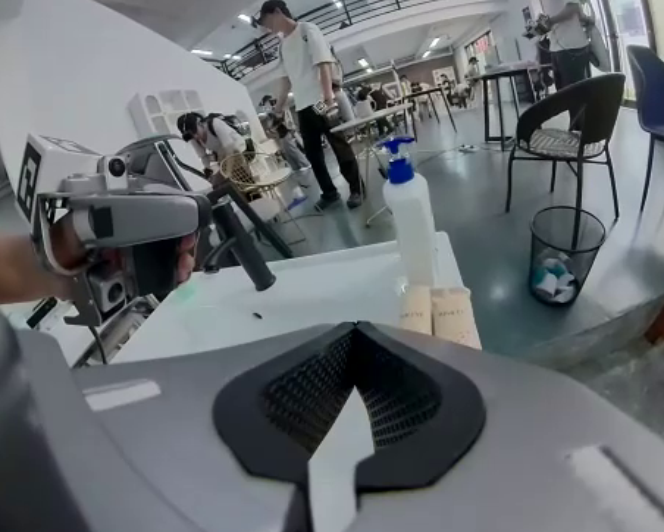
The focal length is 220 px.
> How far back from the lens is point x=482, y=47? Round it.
Approximately 2.8 metres.
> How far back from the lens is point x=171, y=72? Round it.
Approximately 2.0 metres.
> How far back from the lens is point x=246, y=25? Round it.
Approximately 3.5 metres.
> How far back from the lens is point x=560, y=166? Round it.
Approximately 1.0 metres.
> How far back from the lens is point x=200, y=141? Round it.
Approximately 1.7 metres.
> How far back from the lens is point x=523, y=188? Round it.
Approximately 1.0 metres.
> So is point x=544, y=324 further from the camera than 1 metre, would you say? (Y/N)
N
